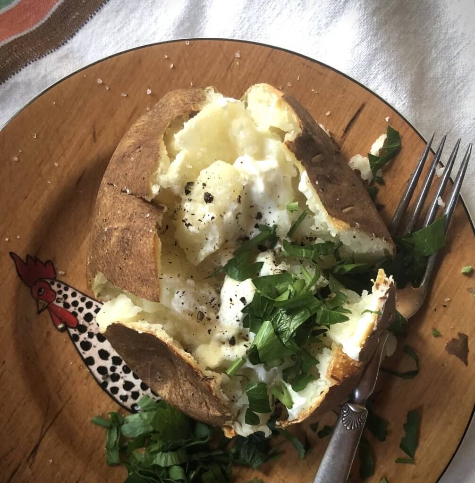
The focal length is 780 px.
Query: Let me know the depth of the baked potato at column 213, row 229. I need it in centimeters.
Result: 32.6cm
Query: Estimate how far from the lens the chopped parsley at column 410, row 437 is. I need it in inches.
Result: 14.2in
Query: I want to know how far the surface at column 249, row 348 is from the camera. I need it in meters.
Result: 0.327m
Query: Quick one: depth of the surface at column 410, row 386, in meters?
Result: 0.366m
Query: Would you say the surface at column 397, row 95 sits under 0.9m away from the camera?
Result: yep
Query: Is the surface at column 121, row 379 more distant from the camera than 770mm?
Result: nope
